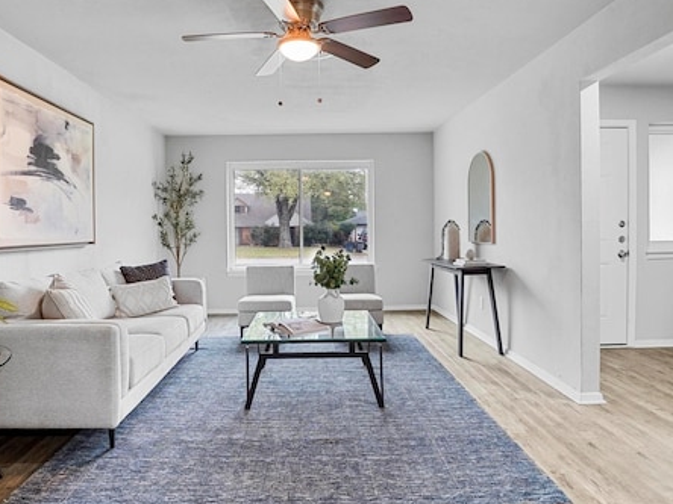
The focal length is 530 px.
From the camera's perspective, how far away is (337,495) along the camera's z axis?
2353mm

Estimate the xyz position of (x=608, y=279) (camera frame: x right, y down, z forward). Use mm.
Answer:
(2468, 240, 4992)

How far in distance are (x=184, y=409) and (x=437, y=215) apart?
458 cm

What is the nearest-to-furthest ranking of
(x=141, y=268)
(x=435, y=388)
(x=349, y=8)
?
(x=349, y=8)
(x=435, y=388)
(x=141, y=268)

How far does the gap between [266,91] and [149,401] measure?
284 centimetres

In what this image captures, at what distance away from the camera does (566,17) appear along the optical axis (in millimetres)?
3231

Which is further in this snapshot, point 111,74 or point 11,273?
point 111,74

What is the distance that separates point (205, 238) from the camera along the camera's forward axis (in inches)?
277

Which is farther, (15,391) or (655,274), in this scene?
(655,274)

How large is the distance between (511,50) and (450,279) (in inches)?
124

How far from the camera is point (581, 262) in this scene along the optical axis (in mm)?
3530

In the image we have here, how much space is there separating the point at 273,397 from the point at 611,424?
206cm

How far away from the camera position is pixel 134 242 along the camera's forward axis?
5.66 meters

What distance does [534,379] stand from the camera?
4.10 meters

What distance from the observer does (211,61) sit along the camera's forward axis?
3861 mm

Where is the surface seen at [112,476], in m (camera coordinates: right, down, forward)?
(-1.06, 1.06, 2.52)

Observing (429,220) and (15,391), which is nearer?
(15,391)

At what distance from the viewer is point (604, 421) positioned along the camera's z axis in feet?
10.7

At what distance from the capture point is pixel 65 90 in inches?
158

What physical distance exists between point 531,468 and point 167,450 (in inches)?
71.5

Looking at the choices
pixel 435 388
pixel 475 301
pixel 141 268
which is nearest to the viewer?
pixel 435 388

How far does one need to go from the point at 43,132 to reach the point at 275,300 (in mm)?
2567

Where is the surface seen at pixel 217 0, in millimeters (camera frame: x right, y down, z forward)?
(-650, -1373, 2809)
